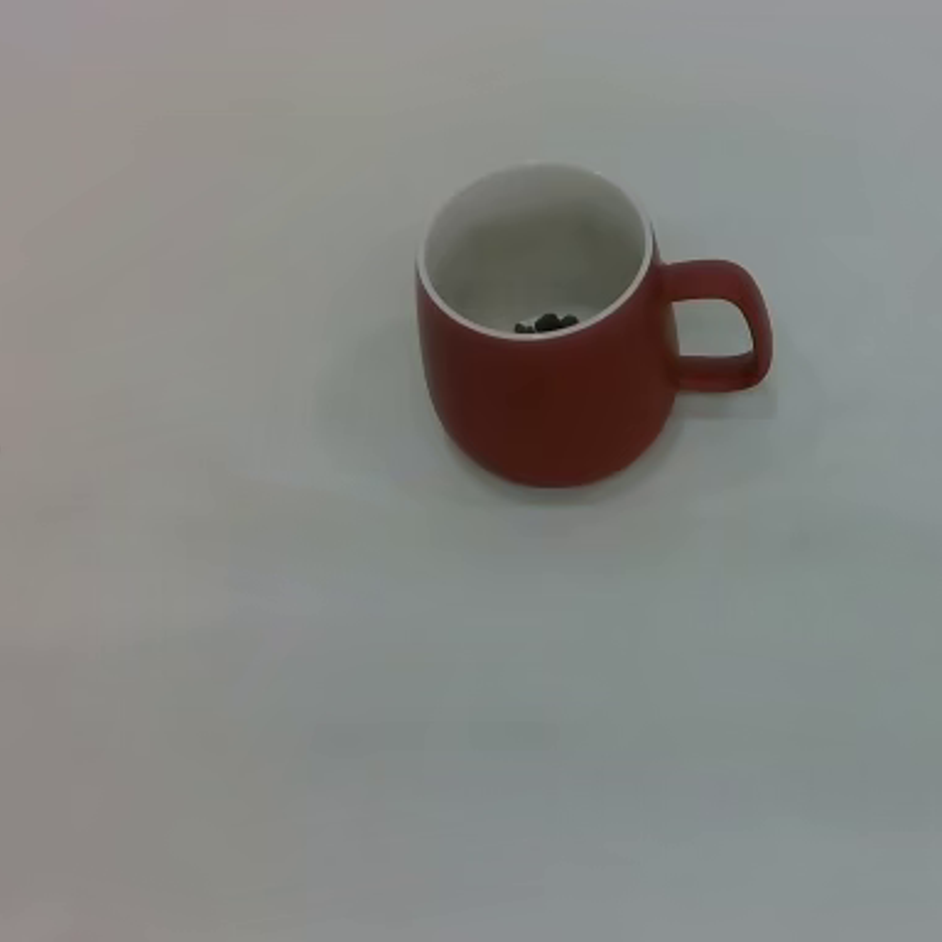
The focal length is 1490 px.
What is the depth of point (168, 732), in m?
0.514
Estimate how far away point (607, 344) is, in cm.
50.3
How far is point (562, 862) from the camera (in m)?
0.490
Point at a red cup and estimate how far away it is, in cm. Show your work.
Location: (543, 239)
Edges: (488, 178), (652, 439)
Apparent size = sqrt((652 - 488)^2 + (439 - 178)^2) = 308 px
Real size: about 11.1 cm
Distance = focal length * real size / apparent size = 1490 * 11.1 / 308 = 53.7 cm
